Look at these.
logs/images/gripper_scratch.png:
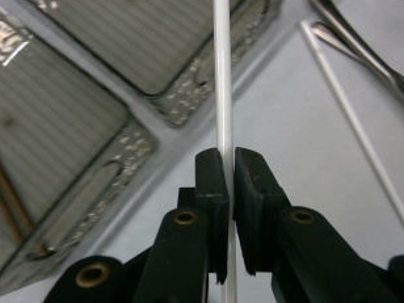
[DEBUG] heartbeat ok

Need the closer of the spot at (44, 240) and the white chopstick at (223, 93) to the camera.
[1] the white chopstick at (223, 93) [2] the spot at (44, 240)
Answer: 1
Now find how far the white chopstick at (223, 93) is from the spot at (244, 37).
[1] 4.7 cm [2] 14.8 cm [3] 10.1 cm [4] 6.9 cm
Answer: 2
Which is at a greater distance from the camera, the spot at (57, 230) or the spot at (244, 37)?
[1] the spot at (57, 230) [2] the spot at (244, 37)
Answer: 2
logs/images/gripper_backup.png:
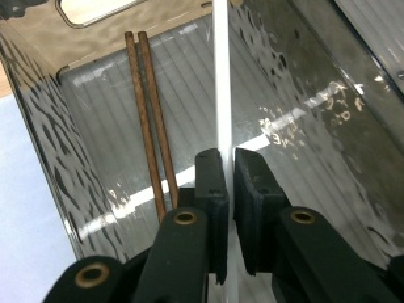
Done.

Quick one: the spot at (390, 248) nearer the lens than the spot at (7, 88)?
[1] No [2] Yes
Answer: 2
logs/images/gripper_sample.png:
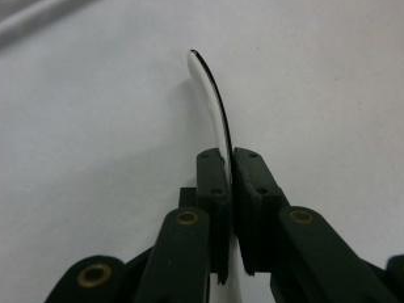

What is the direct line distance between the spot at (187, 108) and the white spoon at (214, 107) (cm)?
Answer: 1.2 cm
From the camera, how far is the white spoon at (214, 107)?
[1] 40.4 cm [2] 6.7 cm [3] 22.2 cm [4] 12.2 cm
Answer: 4
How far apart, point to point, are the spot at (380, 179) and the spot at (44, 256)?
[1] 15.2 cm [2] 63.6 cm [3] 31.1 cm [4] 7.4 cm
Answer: 1
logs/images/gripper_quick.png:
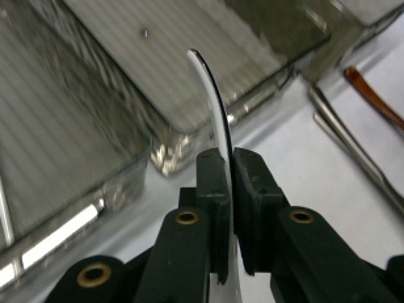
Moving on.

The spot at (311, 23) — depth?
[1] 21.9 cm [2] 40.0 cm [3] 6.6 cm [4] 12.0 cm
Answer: 1
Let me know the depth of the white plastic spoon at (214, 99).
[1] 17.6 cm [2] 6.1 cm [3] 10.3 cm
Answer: 3
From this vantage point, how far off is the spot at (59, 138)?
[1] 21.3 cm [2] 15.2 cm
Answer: 1
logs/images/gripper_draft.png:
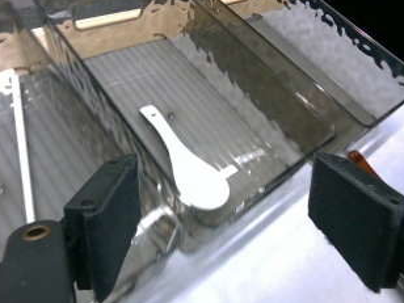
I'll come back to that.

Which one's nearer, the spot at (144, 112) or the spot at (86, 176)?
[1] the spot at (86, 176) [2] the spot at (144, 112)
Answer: 1
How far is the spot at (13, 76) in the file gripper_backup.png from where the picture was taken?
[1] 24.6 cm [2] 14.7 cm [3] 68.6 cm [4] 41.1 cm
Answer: 2
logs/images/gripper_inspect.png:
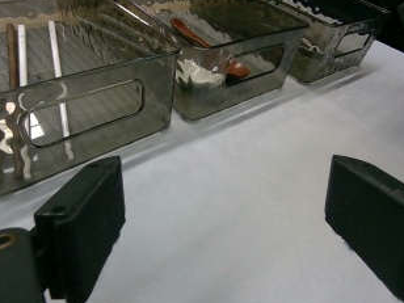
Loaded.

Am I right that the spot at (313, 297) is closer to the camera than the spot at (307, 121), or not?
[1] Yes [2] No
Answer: 1
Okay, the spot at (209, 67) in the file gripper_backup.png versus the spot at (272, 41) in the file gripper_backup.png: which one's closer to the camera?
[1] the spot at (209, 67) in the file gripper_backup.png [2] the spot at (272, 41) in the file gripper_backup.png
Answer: 2
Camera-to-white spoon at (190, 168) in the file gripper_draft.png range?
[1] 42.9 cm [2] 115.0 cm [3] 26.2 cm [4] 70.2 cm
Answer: 3
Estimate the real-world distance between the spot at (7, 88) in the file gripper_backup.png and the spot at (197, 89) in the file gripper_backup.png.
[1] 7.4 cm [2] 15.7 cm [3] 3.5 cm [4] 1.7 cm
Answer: 2
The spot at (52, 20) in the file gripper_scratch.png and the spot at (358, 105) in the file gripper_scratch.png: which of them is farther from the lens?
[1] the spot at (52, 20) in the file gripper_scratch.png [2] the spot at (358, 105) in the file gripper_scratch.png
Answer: 1
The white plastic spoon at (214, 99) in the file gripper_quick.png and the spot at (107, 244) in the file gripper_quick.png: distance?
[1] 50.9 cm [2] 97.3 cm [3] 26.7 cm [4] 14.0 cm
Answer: 4
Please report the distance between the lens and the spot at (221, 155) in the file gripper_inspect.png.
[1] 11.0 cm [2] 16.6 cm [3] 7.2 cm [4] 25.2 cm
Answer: 4
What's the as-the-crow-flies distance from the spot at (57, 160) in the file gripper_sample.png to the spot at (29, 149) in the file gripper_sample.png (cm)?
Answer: 1.1 cm
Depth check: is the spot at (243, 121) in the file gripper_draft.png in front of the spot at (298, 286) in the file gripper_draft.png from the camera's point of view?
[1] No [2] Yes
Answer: 1
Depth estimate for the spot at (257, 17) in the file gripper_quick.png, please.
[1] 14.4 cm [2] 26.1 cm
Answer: 2
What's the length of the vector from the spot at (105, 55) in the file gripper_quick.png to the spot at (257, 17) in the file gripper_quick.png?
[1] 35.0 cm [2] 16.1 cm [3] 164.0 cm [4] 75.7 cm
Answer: 2
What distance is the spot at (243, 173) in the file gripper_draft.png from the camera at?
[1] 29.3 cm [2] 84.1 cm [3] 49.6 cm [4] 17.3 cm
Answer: 1
